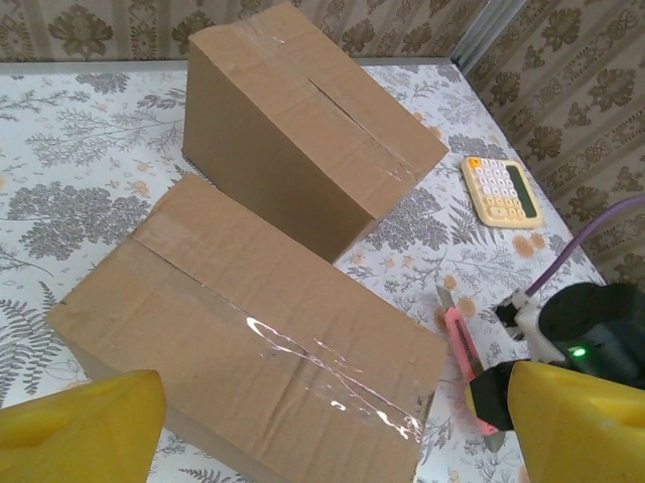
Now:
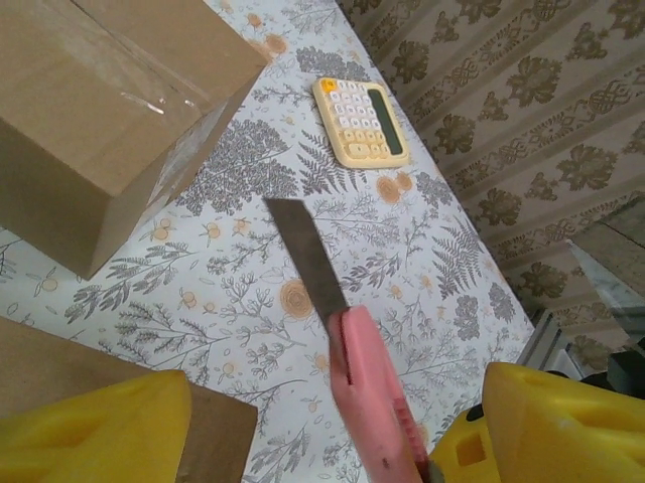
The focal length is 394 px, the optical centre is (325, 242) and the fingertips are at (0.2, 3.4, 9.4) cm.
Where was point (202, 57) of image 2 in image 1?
[414, 148]
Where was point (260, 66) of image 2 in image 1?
[445, 152]
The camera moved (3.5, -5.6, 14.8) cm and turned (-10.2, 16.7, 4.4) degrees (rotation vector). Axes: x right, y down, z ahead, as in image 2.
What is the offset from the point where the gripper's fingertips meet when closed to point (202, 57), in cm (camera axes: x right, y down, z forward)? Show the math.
Match in image 1: (414, 148)
Lens distortion: small
Corrected for the turn = (414, 148) rotated by (10.2, -16.7, -4.4) degrees = (289, 70)
Parallax in x = 289 - 202 = 87 px
Pixels from centre = 289 - 325 = -36 px
Depth = (focal length * move right - pixels from centre * move ahead) / parallax = (394 * 3.5 - (-36) * 14.8) / 87 = (1379 - (-532.8)) / 87 = 1911.8 / 87 = 22.0 cm
Right of the camera = (x - centre x) * depth / focal length = (202 - 325) * 22.0 / 394 = -6.9 cm
Down from the camera = (y - centre y) * depth / focal length = (57 - 242) * 22.0 / 394 = -10.3 cm
Offset = (right, down, depth) - fingertips = (-6.9, -10.3, 22.0) - (0.2, 3.4, 9.4) = (-7.1, -13.7, 12.6) cm
Would the fingertips close on that exact spot? no
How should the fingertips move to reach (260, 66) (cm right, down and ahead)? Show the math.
Match in image 1: (445, 152)
Lens distortion: small
Corrected for the turn = (445, 152) rotated by (10.2, -16.7, -4.4) degrees = (320, 75)
Parallax in x = 320 - 260 = 60 px
Pixels from centre = 320 - 325 = -5 px
Depth = (focal length * move right - pixels from centre * move ahead) / parallax = (394 * 3.5 - (-5) * 14.8) / 60 = (1379 - (-74)) / 60 = 1453 / 60 = 24.2 cm
Right of the camera = (x - centre x) * depth / focal length = (260 - 325) * 24.2 / 394 = -4.0 cm
Down from the camera = (y - centre y) * depth / focal length = (66 - 242) * 24.2 / 394 = -10.8 cm
Offset = (right, down, depth) - fingertips = (-4.0, -10.8, 24.2) - (0.2, 3.4, 9.4) = (-4.2, -14.2, 14.8) cm
Would the fingertips close on that exact spot? no
